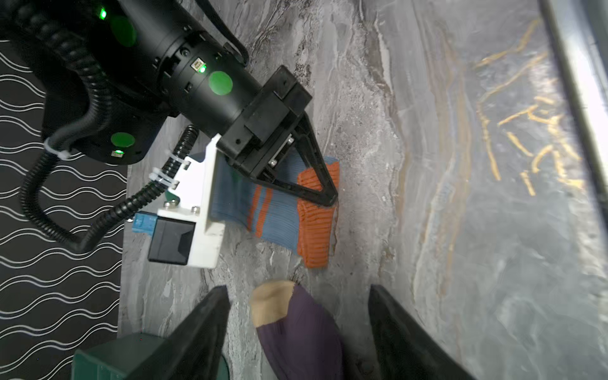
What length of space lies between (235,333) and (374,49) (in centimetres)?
33.1

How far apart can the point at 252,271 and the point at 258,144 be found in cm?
16.5

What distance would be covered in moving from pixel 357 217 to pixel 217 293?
5.31 inches

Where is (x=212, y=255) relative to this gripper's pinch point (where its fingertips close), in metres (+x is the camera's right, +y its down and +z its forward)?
(-0.061, -0.001, 0.057)

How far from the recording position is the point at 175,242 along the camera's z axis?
0.143 metres

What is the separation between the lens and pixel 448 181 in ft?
0.507

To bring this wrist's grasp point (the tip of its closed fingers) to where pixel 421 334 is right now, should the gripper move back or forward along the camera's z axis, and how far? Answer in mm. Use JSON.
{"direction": "back", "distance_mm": 29}

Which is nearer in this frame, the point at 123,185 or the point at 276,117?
the point at 276,117

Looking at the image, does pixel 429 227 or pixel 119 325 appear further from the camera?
pixel 119 325

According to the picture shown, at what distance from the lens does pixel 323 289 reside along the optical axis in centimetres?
20.2

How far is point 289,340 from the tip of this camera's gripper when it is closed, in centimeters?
14.0

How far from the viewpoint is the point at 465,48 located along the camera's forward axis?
6.15 inches

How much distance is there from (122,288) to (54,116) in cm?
48.6

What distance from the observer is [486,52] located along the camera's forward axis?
149mm

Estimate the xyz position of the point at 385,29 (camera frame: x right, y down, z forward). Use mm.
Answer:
(78, -126, 192)

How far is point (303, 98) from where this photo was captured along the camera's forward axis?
0.146 m

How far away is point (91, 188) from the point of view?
0.501 metres

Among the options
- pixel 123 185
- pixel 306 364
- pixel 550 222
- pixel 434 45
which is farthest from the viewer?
pixel 123 185

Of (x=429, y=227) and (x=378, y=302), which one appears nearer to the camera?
(x=378, y=302)

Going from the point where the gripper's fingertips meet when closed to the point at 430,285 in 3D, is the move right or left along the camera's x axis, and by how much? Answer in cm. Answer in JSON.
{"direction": "right", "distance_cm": 9.6}

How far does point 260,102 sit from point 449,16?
0.528 feet

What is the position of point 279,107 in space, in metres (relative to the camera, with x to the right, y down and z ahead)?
(-0.012, -0.042, 0.135)

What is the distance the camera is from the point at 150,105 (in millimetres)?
166

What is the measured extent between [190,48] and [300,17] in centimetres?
16.7

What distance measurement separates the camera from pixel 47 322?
42.4 cm

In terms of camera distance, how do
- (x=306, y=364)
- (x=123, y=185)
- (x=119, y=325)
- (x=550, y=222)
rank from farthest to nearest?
1. (x=123, y=185)
2. (x=119, y=325)
3. (x=306, y=364)
4. (x=550, y=222)

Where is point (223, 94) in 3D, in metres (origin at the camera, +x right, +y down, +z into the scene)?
(-0.051, -0.053, 0.145)
